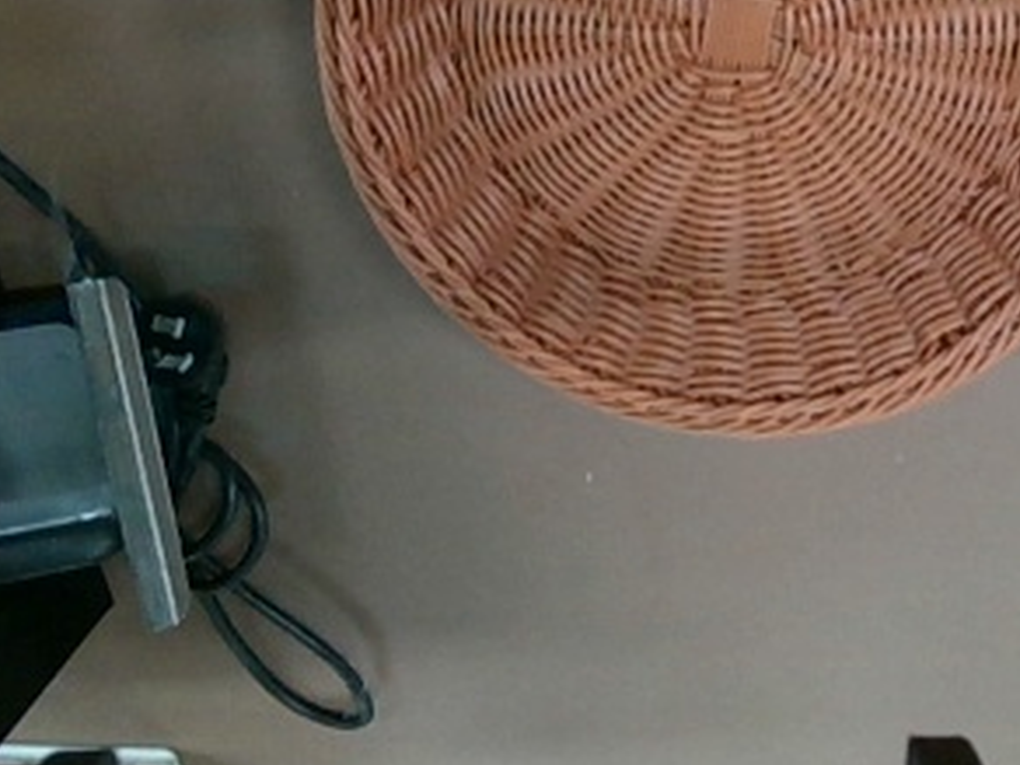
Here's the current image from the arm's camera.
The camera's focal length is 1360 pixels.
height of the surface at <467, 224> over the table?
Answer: 38 mm
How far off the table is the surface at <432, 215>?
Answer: 47 mm
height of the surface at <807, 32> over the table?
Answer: 19 mm
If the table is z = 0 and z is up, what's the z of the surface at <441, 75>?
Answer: 20 mm
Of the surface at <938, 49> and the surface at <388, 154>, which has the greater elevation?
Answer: the surface at <388, 154>
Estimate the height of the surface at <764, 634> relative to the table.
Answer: 0 mm
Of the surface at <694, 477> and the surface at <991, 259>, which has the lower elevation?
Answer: the surface at <694, 477>
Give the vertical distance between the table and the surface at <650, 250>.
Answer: 15 mm
